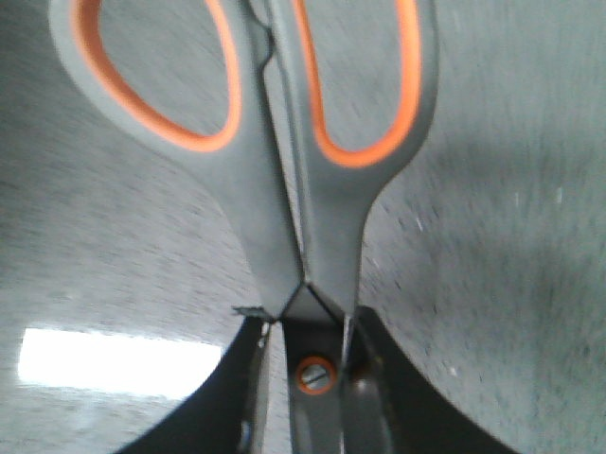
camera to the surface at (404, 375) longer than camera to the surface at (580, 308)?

no

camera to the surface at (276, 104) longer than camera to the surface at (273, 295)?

yes

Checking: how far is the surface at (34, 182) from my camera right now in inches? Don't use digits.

eleven inches

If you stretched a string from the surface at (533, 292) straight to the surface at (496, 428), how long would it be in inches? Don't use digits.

three inches

